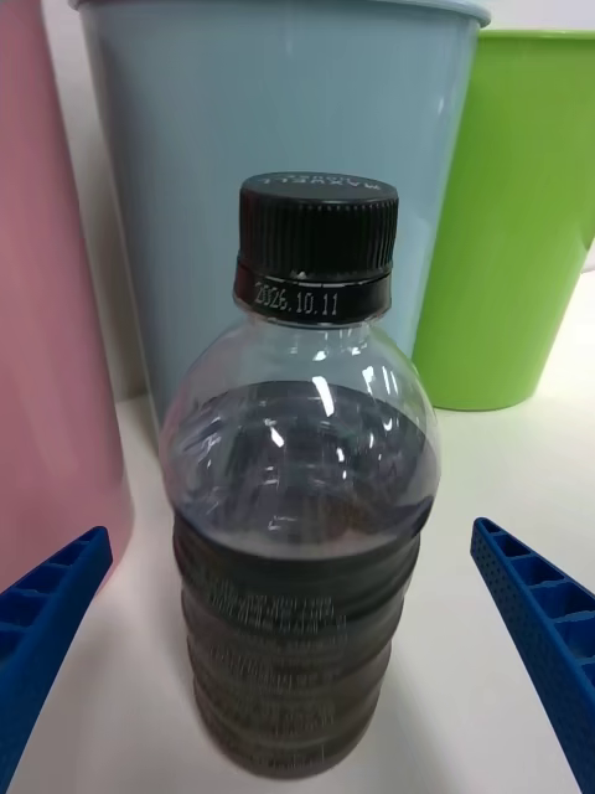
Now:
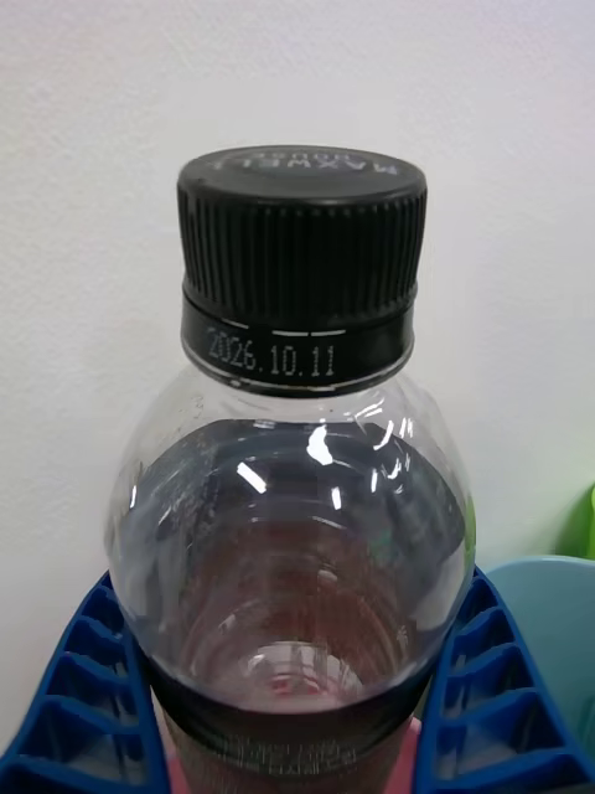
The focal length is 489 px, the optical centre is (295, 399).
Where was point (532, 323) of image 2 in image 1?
out of view
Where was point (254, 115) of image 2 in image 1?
out of view
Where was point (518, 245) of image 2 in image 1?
out of view
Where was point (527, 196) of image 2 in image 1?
out of view
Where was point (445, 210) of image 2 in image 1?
out of view
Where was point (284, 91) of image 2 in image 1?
out of view
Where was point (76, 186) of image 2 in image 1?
out of view
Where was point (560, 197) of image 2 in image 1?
out of view
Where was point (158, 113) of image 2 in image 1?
out of view
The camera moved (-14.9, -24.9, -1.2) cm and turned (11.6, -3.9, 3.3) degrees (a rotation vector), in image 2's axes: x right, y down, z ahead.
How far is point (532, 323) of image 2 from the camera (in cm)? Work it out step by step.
In image 1: out of view, so can't triangulate
Estimated depth: about 29.0 cm
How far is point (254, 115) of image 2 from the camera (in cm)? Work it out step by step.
In image 1: out of view, so can't triangulate
Estimated depth: about 20.0 cm
